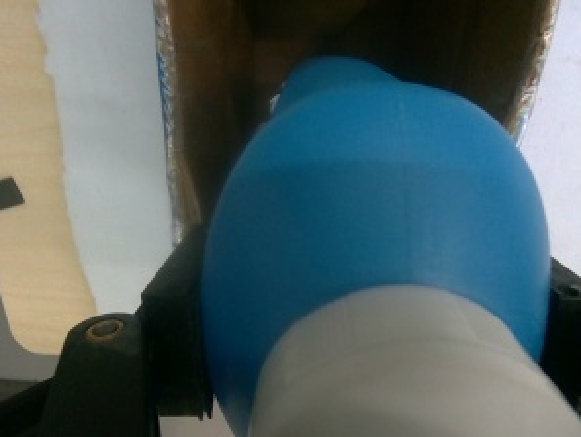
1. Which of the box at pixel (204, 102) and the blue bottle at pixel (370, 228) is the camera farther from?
box
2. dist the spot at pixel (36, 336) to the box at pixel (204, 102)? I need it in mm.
334
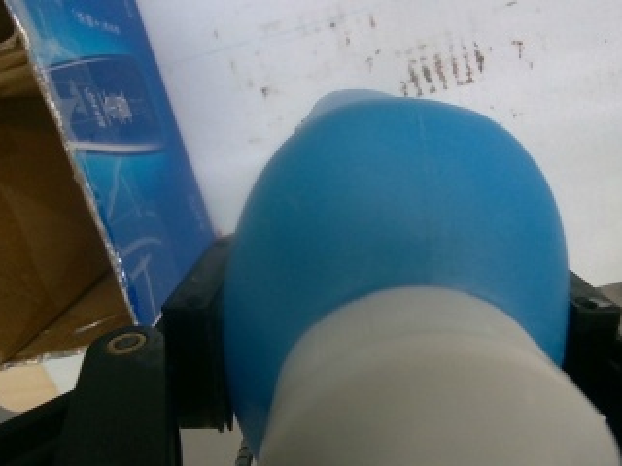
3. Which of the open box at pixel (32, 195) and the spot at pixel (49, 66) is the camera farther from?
open box at pixel (32, 195)
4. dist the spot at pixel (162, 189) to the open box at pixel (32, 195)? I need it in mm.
97
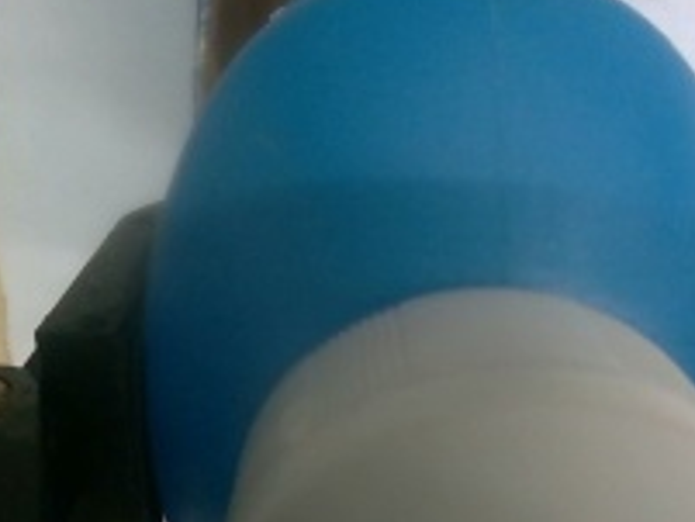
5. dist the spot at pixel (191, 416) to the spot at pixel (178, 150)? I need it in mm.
310
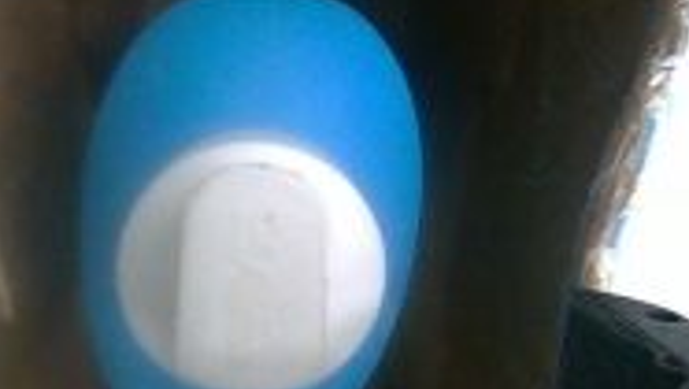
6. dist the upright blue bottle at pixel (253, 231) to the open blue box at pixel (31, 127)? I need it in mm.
74
